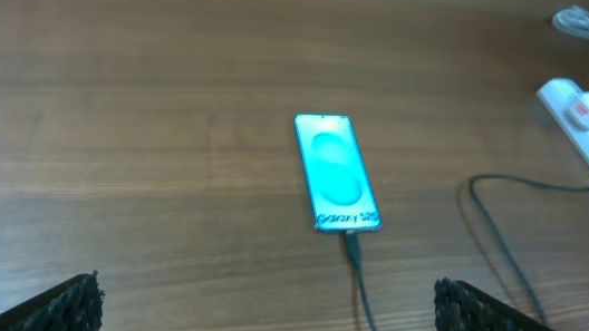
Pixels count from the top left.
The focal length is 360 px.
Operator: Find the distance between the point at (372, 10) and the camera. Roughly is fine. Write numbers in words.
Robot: twenty-four inches
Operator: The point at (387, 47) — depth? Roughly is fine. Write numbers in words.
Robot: twenty-two inches
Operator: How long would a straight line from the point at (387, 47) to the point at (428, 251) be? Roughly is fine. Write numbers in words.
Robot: thirteen inches
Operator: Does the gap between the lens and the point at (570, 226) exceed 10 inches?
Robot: yep
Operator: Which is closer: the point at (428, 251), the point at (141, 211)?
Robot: the point at (141, 211)
